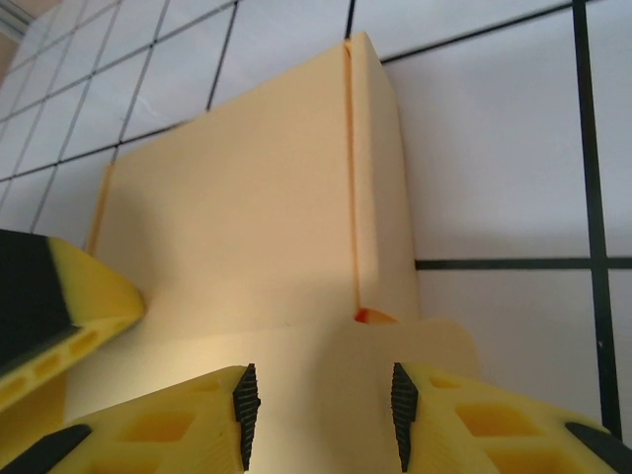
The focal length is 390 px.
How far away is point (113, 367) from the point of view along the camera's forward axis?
0.15m

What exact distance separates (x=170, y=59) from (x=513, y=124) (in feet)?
0.88

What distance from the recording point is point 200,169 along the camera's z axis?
166mm

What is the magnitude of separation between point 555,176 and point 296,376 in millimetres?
104

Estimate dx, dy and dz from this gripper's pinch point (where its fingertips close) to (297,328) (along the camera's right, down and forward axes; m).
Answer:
(-0.007, -0.012, 0.009)

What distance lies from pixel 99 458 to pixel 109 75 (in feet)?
1.29

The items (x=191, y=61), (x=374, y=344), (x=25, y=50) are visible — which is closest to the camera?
(x=374, y=344)

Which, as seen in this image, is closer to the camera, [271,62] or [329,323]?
[329,323]

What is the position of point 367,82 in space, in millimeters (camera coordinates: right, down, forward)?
(18, -54, 132)

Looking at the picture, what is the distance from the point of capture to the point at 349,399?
90 millimetres

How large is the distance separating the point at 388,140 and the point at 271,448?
0.352ft

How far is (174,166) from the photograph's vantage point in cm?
17.8

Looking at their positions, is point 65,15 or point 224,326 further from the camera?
point 65,15

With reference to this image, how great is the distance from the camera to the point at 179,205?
6.52 inches

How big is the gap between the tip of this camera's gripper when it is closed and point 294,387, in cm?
0.9

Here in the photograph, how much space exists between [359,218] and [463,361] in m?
0.06

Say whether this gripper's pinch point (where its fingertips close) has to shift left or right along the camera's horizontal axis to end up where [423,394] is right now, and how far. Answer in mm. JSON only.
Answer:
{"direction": "right", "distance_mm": 18}

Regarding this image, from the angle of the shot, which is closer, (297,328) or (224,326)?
(297,328)

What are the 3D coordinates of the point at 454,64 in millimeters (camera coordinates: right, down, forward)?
(58, -74, 162)

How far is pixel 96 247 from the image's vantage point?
192 mm

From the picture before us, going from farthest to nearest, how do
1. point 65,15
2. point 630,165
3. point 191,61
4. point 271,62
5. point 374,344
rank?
point 65,15 → point 191,61 → point 271,62 → point 630,165 → point 374,344

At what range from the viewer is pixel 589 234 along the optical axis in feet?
0.38

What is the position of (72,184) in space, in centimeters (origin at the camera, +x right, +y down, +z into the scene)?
(-20.5, -4.8, 32.6)

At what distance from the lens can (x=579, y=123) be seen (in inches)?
5.06

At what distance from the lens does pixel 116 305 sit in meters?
0.14

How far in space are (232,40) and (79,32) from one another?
316mm

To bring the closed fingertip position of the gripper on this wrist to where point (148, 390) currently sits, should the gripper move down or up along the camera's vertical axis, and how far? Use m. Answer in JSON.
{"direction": "down", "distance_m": 0.019}
